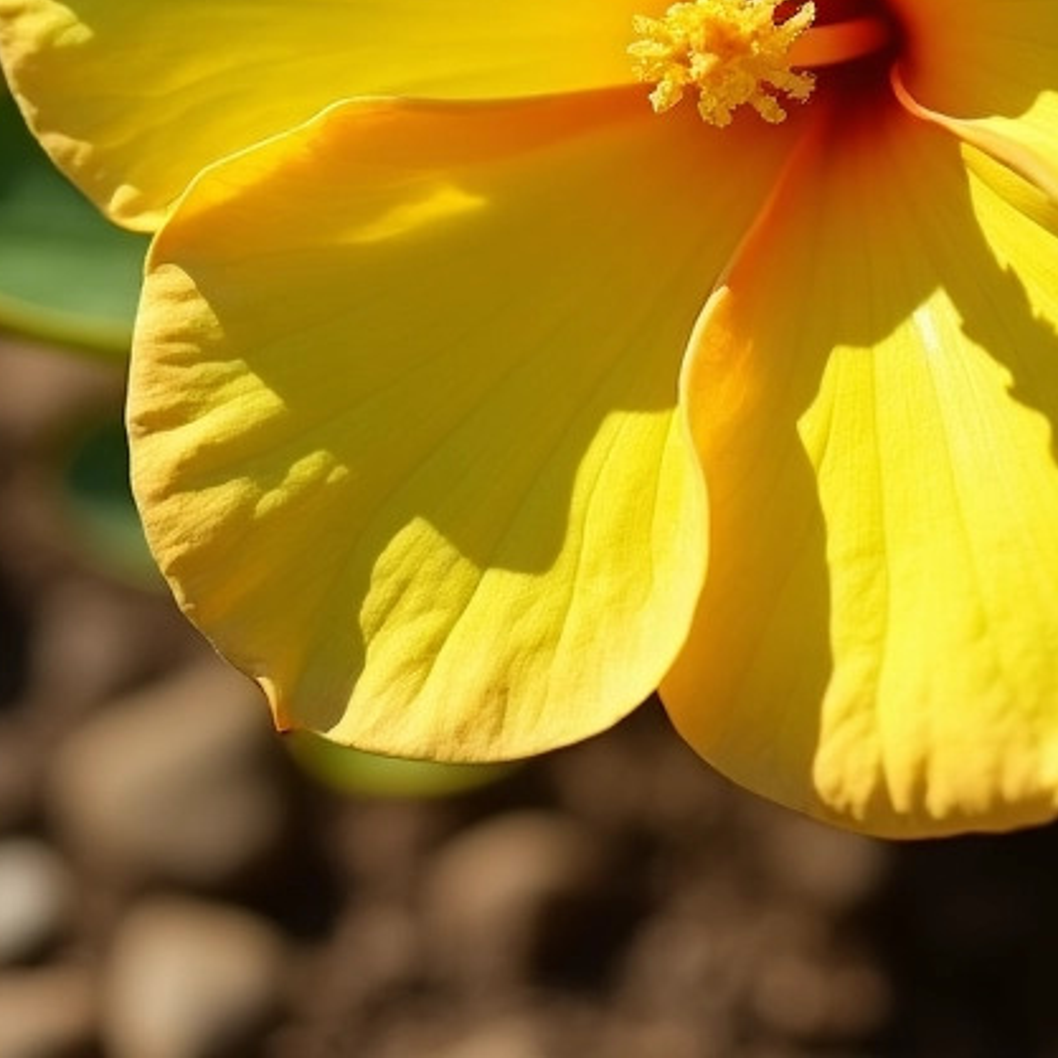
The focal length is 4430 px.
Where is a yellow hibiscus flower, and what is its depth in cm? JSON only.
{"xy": [762, 11], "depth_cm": 24.8}
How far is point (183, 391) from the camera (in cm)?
24.8
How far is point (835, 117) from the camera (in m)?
0.26
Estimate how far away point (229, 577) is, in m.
0.25
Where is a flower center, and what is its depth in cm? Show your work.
Location: (744, 49)
Opposite edges: (627, 59), (889, 36)
Span in the image = √((889 − 627)² + (59 − 36)²) = 263 px
Actual span ≈ 1.5 cm
Distance from the camera = focal length × actual span ÷ span in the image = 4430 × 1.5 ÷ 263 = 25.3 cm
